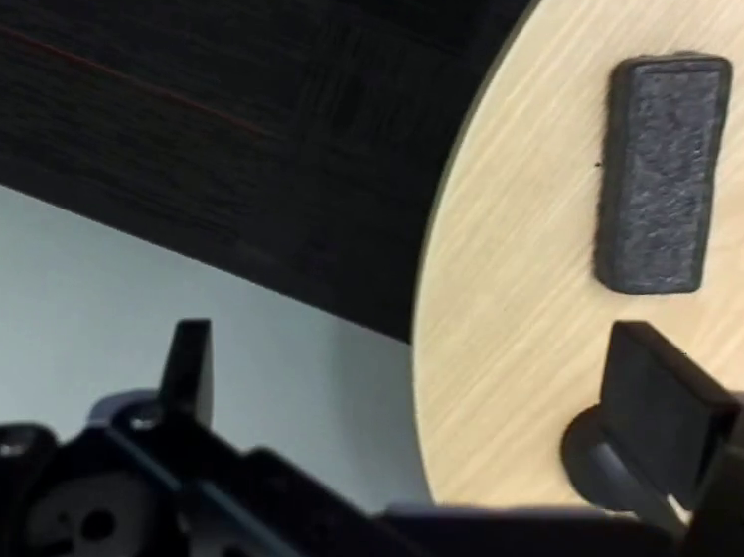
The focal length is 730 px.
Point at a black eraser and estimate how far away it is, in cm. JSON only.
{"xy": [671, 90], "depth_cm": 36.1}
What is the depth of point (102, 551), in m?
0.117
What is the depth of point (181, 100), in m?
1.140
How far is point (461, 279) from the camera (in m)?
0.431
